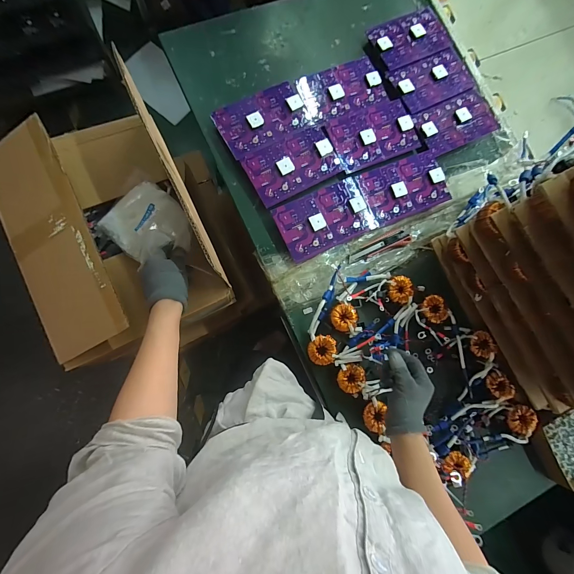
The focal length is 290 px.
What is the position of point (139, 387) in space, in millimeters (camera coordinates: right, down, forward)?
(-194, 131, 386)

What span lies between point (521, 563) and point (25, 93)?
2.857 metres

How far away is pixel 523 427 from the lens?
613 millimetres

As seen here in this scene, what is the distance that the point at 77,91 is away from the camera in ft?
4.320

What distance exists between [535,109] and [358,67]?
0.533m

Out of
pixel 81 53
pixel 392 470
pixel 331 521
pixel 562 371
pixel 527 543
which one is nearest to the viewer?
pixel 331 521

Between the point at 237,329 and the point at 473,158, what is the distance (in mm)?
1031

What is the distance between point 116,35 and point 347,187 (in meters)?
1.497

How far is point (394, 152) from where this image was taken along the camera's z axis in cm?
67.2

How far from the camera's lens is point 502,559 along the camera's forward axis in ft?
4.062

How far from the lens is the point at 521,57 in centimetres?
85.4

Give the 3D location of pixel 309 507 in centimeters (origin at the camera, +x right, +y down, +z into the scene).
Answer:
(1.8, 17.6, 23.5)

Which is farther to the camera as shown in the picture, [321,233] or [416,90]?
[416,90]

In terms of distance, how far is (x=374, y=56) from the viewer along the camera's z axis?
698mm

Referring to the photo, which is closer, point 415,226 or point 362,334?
point 362,334

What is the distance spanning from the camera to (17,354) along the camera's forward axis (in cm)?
134.4

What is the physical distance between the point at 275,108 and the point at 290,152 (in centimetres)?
10.5

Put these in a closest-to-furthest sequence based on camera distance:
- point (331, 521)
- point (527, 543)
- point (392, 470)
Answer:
point (331, 521) → point (392, 470) → point (527, 543)

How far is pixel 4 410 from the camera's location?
1.383 m

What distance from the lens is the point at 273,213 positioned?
24.24 inches

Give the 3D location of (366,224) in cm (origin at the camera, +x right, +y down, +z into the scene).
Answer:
(17.3, -13.7, 63.9)

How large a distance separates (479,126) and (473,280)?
374 mm

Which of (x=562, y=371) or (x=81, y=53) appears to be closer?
(x=562, y=371)
